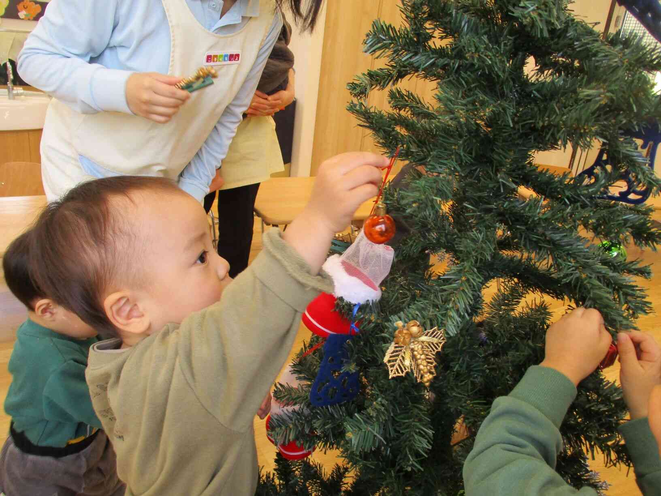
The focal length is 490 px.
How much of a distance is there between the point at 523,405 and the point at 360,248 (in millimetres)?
268

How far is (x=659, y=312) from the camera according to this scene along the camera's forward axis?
2717mm

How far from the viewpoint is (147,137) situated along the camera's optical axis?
1.06 meters

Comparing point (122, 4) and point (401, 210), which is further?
point (122, 4)

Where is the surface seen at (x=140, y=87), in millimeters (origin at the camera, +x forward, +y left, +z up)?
(908, 350, 295)

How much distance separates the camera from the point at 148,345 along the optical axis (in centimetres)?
66

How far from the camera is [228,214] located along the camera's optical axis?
1808 millimetres

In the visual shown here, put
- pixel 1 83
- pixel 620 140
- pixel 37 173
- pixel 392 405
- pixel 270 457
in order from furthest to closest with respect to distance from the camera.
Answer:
pixel 1 83, pixel 37 173, pixel 270 457, pixel 392 405, pixel 620 140

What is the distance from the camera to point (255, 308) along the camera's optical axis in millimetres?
532

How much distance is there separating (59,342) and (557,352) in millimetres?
902

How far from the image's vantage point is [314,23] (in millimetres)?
1108

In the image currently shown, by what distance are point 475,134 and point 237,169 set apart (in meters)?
1.20

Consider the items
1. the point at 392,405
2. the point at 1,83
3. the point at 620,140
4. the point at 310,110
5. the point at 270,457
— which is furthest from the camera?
the point at 310,110

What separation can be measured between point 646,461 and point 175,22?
1055 millimetres

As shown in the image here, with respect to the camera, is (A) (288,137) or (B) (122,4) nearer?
(B) (122,4)

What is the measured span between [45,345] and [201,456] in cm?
53

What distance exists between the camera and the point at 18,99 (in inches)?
103

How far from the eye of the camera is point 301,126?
3.85 metres

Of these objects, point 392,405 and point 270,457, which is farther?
point 270,457

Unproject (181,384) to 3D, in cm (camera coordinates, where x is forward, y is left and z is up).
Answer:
(56, 17, -16)

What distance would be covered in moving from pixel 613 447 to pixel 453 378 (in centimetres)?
22

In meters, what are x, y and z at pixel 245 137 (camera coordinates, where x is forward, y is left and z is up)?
(1.69, 0.29, 0.38)

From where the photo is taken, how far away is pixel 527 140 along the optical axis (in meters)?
0.58
